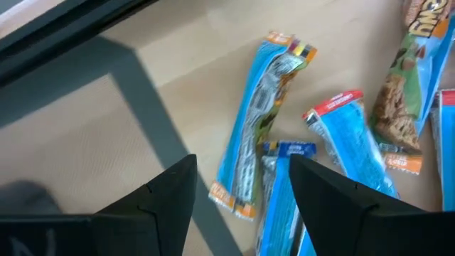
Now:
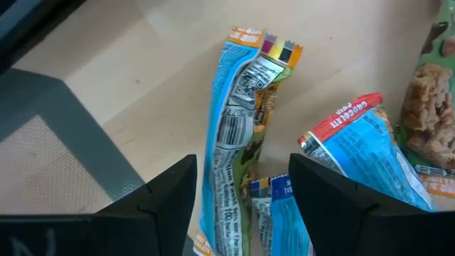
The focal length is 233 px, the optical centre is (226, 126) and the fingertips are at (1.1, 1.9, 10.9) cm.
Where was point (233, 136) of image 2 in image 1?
[261, 103]
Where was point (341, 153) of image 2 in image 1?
[331, 125]
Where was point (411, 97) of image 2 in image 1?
[381, 95]
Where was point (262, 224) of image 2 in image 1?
[266, 178]
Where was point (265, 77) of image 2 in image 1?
[290, 65]
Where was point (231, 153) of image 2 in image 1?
[257, 116]
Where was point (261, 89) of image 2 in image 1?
[285, 74]
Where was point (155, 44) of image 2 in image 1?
[210, 34]
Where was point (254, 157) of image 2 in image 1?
[268, 126]
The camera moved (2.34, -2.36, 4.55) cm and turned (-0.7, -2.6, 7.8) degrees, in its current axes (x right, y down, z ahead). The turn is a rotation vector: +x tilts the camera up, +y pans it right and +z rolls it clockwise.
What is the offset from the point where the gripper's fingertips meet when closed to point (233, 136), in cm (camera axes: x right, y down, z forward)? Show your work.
In image 1: (261, 103)
Lens distortion: small
With the camera's turn undone = (261, 103) rotated by (0.7, 2.6, -7.8) degrees = (268, 95)
Shift in y = 95 - 136 = -41 px
Pixels from centre = 95 - 126 = -31 px
Depth = (focal length * move down - pixels from centre * move ahead) / shift = (233 * (-2.36) - (-31) * 4.55) / (-41) = (-549.88 - (-141.05)) / (-41) = -408.83 / (-41) = 10.0 cm
Right of the camera = (x - centre x) * depth / focal length = (233 - 226) * 10.0 / 233 = 0.3 cm
Down from the camera = (y - centre y) * depth / focal length = (136 - 126) * 10.0 / 233 = 0.4 cm
From the fingertips = (right, down, depth) - fingertips = (0.3, 0.4, 10.0) - (1.1, 1.9, 10.9) = (-0.8, -1.5, -0.9) cm
Between the fingers? maybe
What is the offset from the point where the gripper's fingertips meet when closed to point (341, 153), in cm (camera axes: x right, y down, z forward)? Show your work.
In image 1: (331, 125)
Lens distortion: small
With the camera's turn undone = (331, 125) rotated by (0.7, 2.6, -7.8) degrees = (343, 107)
Shift in y = 107 - 153 = -46 px
Pixels from centre = 107 - 126 = -19 px
Depth = (focal length * move down - pixels from centre * move ahead) / shift = (233 * (-2.36) - (-19) * 4.55) / (-46) = (-549.88 - (-86.45)) / (-46) = -463.43 / (-46) = 10.1 cm
Right of the camera = (x - centre x) * depth / focal length = (341 - 226) * 10.1 / 233 = 5.0 cm
Down from the camera = (y - centre y) * depth / focal length = (153 - 126) * 10.1 / 233 = 1.2 cm
From the fingertips = (right, down, depth) - fingertips = (5.0, 1.2, 10.1) - (1.1, 1.9, 10.9) = (3.9, -0.7, -0.8) cm
Between the fingers? maybe
